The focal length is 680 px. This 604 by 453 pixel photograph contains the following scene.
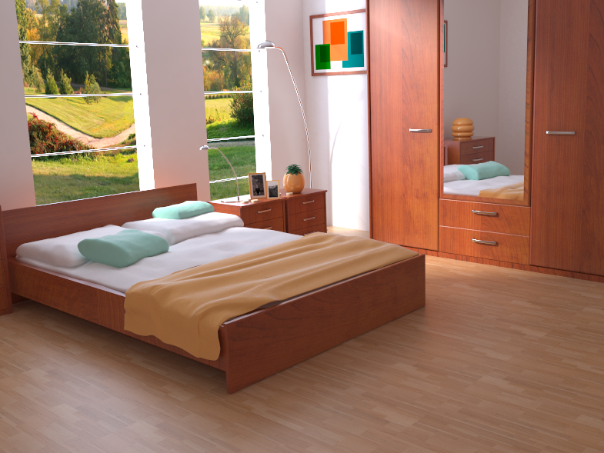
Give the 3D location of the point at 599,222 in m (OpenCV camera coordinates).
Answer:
(1.79, -0.02, 4.03)

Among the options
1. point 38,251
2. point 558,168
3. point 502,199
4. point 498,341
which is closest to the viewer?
point 498,341

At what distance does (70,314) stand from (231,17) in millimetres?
4529

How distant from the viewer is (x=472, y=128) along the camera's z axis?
4.51m

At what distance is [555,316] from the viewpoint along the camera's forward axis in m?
3.52

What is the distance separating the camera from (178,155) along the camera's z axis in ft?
17.0

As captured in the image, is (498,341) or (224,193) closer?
(498,341)

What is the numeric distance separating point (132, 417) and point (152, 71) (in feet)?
9.78

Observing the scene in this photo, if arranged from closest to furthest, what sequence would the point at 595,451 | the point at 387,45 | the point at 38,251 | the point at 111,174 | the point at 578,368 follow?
1. the point at 595,451
2. the point at 578,368
3. the point at 38,251
4. the point at 387,45
5. the point at 111,174

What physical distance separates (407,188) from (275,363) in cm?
237

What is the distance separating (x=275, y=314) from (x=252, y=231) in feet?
5.06

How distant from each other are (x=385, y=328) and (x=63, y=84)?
457cm

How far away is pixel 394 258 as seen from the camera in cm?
360

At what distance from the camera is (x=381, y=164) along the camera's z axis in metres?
5.09

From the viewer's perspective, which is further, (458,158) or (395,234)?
(395,234)

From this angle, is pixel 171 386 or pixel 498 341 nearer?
pixel 171 386

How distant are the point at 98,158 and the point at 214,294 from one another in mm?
4349

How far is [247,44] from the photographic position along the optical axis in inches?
297

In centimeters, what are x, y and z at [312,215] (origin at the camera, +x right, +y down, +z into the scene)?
(8, -8, 530)

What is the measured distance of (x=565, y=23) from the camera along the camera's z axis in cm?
398

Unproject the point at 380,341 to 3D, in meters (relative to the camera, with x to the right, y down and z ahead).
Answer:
(0.38, 0.55, 3.27)

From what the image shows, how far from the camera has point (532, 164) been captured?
427 centimetres

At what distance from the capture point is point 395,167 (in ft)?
16.4
